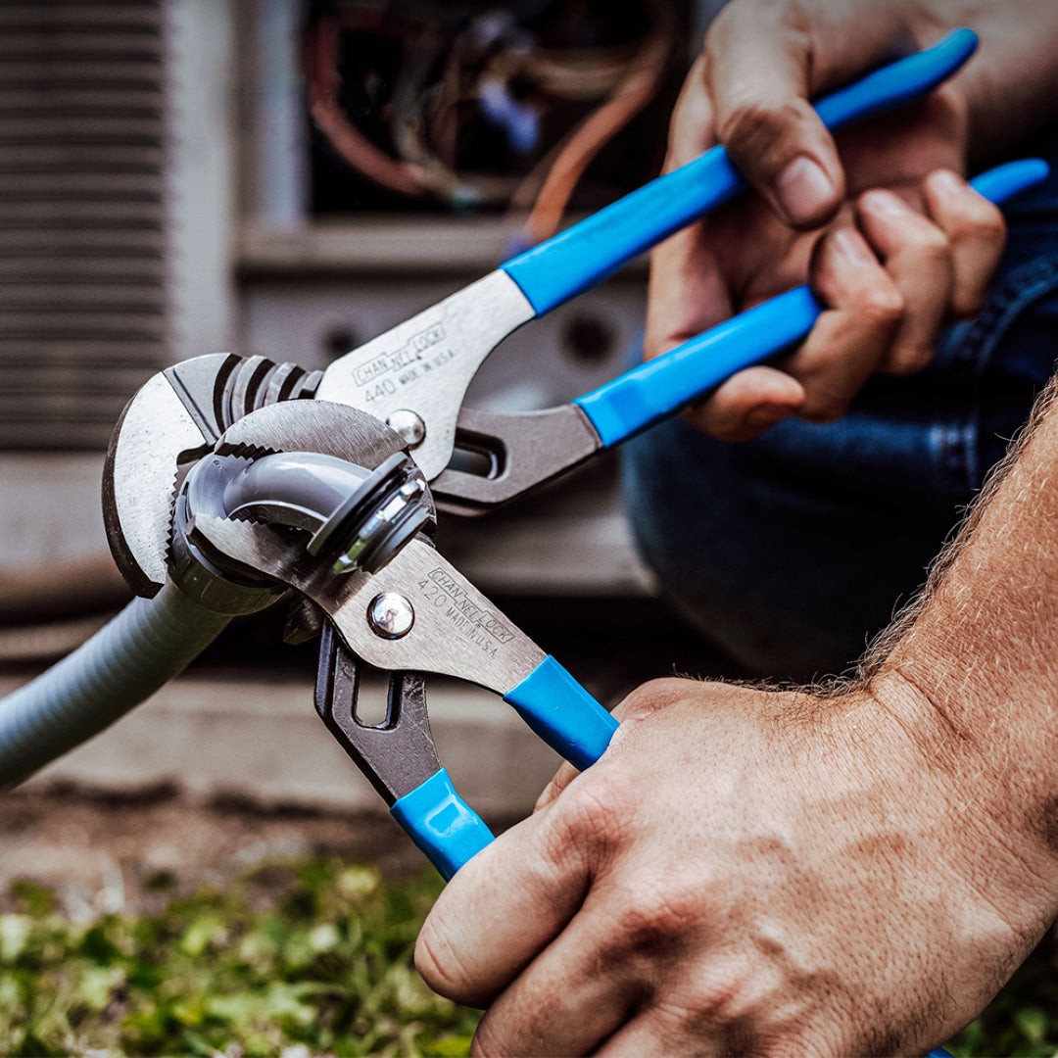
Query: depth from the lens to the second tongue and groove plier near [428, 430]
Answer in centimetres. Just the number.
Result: 44.2
